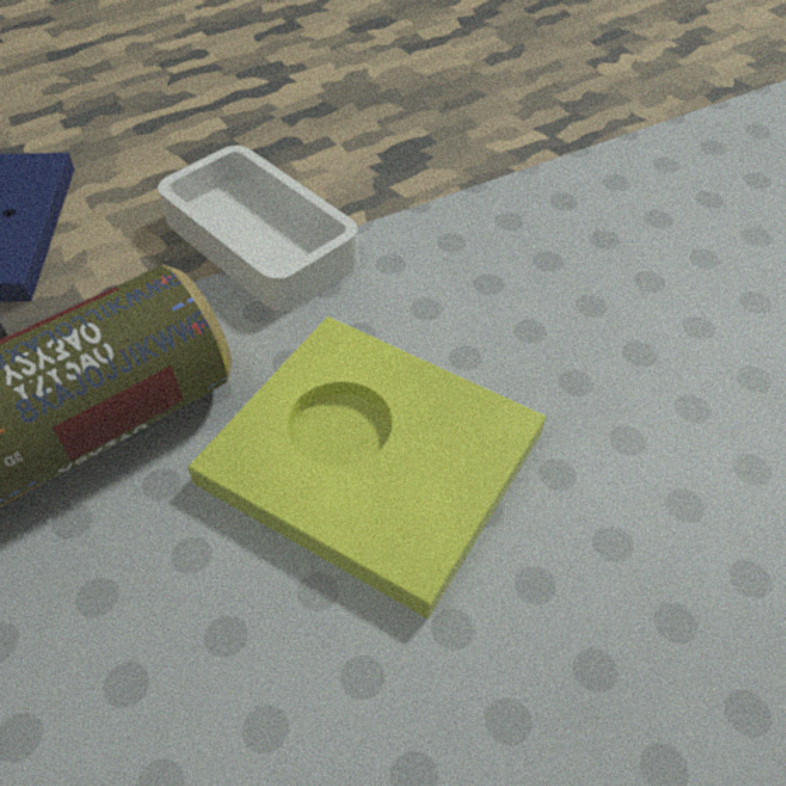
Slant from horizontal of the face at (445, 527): 0°
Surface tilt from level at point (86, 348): 23°
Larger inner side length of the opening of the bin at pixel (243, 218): 8.6 cm
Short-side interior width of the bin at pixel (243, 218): 4.3 cm
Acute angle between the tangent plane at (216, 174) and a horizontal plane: 90°
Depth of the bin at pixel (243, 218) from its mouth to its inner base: 1.6 cm
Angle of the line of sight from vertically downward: 39°
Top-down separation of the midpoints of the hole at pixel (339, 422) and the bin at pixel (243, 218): 12.9 cm
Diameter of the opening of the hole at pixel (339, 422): 4.1 cm
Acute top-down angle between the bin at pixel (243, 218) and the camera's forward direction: 45°
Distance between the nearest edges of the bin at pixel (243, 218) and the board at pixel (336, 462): 2.3 cm
